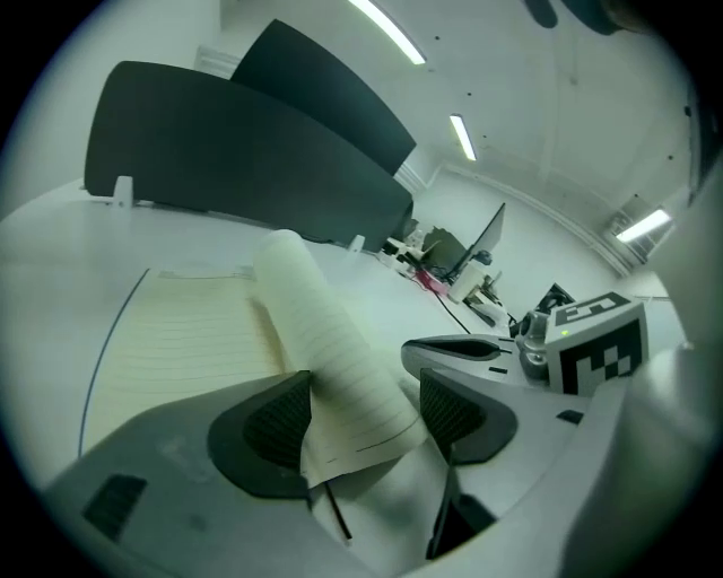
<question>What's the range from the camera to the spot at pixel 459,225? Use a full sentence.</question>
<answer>The z-distance from the camera to the spot at pixel 459,225 is 3.510 m.</answer>
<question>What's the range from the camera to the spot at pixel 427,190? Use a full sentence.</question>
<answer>The z-distance from the camera to the spot at pixel 427,190 is 3.972 m.</answer>
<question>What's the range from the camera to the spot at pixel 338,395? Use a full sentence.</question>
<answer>The z-distance from the camera to the spot at pixel 338,395 is 0.094 m.</answer>
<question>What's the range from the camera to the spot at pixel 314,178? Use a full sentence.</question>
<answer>The z-distance from the camera to the spot at pixel 314,178 is 0.333 m.</answer>
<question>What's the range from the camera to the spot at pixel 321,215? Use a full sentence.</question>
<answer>The z-distance from the camera to the spot at pixel 321,215 is 0.405 m.</answer>
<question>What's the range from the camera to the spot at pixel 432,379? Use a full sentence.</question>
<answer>The z-distance from the camera to the spot at pixel 432,379 is 0.076 m.</answer>
